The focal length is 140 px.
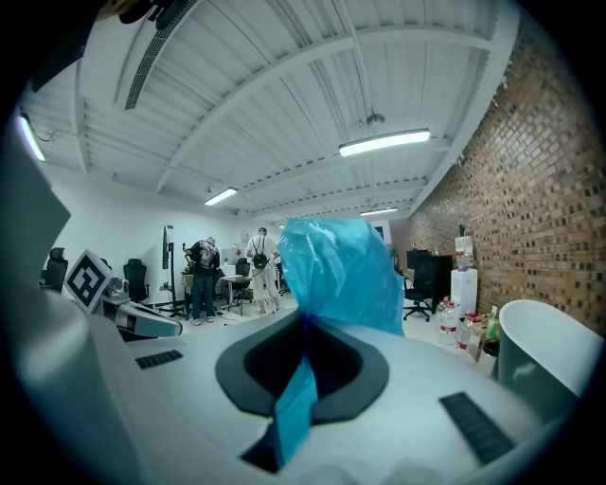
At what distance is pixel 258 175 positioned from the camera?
2744mm

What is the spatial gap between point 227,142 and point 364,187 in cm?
308.5

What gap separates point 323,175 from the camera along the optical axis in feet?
9.367

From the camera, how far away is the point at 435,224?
246.0 centimetres

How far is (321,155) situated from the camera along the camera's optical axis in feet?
7.277

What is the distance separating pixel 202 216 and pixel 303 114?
360.2cm

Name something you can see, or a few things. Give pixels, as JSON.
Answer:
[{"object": "bag", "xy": [337, 275]}]

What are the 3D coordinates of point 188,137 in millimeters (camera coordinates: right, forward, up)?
(-1557, 1333, 1371)

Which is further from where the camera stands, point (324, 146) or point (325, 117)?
point (324, 146)

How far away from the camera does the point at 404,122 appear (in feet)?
4.410

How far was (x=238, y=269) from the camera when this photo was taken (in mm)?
3552

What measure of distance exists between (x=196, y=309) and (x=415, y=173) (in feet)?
17.099

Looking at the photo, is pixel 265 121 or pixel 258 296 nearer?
pixel 265 121

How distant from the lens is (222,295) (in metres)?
3.595

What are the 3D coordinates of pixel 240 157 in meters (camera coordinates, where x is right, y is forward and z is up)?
(-1.127, 2.133, 1.427)

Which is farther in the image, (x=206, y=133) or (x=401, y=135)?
(x=206, y=133)

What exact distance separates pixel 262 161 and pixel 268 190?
1.145 metres

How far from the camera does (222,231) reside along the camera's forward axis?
13.000 ft
